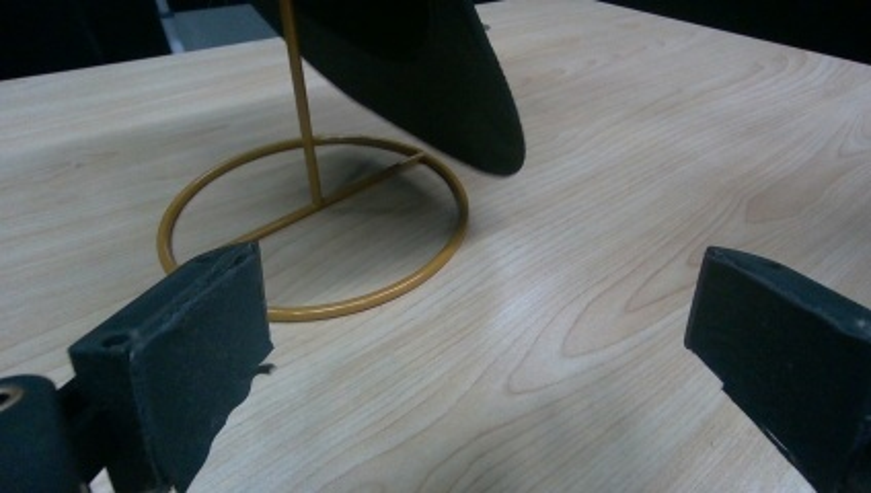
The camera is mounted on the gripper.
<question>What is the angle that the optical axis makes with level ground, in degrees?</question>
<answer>about 40 deg</answer>
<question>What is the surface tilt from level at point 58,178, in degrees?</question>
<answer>about 0 deg</answer>
